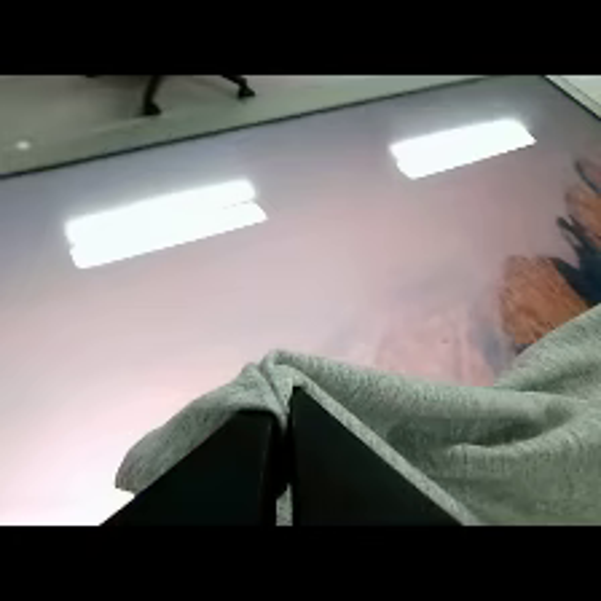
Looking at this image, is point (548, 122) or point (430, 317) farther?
point (548, 122)

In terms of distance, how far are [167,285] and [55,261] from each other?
157 mm

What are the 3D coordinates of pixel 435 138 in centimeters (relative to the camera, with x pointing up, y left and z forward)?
(31.1, -28.0, 115.7)

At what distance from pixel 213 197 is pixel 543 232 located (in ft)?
1.713

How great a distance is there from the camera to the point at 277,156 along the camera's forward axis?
107.4 cm

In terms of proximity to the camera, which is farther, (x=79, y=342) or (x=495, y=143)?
(x=495, y=143)

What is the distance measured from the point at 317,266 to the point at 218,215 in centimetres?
17.3

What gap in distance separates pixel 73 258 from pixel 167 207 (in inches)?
6.44

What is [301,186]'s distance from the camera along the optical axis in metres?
1.032

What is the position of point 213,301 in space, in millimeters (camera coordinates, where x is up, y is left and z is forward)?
(12, 89, 856)

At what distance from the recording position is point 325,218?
0.987 metres

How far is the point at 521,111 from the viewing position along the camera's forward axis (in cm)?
125.0

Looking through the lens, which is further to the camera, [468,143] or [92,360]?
[468,143]

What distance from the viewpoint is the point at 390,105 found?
3.979 ft

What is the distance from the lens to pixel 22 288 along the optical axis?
0.836 metres

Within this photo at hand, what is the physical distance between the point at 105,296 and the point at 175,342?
0.118 metres

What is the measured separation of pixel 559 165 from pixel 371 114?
1.137ft

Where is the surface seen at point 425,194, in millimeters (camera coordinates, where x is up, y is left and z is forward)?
(190, -237, 1051)

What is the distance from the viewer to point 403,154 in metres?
1.113

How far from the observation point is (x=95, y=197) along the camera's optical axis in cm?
96.0

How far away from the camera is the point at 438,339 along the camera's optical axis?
0.850m
